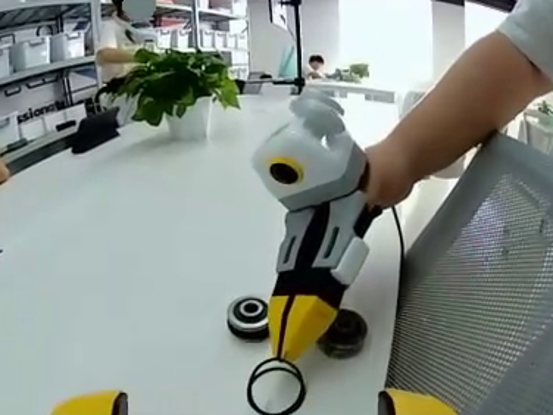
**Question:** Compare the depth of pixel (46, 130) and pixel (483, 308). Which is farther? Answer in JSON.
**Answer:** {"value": "pixel (46, 130)"}

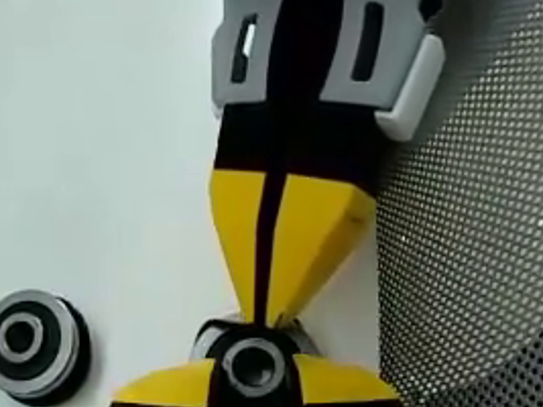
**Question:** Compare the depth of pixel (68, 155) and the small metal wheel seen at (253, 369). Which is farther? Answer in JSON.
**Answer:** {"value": "pixel (68, 155)"}

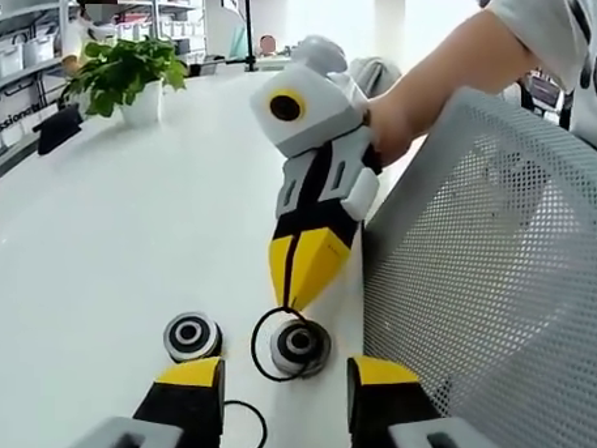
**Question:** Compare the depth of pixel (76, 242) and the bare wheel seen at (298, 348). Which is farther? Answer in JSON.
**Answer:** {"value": "pixel (76, 242)"}

